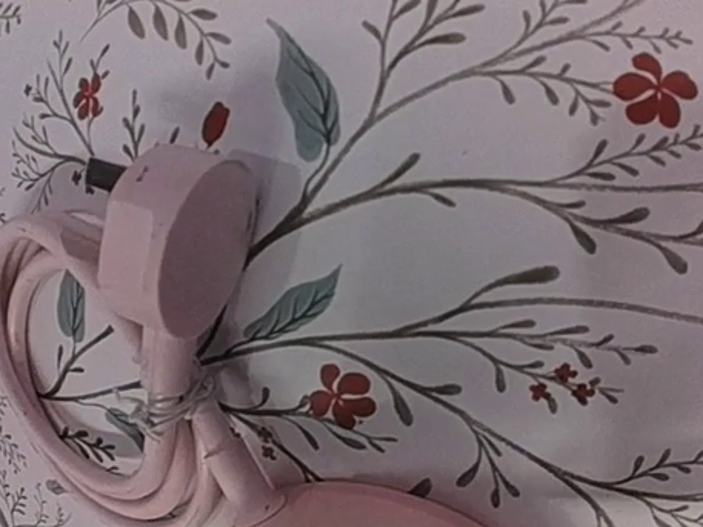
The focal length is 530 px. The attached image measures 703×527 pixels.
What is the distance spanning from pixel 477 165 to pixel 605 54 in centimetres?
3.2

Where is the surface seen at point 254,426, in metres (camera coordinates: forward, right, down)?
(0.125, -0.025, 0.040)

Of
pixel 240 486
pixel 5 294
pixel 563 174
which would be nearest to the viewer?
pixel 563 174

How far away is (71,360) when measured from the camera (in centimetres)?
15.1

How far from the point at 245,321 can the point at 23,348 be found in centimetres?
10.0

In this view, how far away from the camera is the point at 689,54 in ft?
0.251

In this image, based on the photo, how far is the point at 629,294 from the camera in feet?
0.289

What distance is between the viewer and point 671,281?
0.085 metres

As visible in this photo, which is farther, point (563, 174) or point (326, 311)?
point (326, 311)

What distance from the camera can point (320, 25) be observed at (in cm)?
10.2

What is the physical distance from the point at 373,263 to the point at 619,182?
5.1 cm

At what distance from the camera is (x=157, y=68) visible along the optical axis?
0.120 m

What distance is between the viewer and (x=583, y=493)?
9.7cm

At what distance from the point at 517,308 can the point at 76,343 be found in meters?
0.130

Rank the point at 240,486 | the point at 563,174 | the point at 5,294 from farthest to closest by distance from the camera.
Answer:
the point at 5,294
the point at 240,486
the point at 563,174

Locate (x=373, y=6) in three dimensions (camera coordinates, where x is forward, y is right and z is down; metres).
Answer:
(0.098, 0.004, -0.052)

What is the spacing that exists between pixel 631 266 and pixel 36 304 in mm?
171

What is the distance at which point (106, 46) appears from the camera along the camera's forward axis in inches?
4.95

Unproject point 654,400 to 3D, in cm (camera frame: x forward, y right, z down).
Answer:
(8.9, 5.9, 2.6)

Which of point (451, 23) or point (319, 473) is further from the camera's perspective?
point (319, 473)

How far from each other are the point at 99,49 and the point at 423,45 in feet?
0.299

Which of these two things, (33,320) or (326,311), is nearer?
(326,311)

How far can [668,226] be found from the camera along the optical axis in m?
0.083
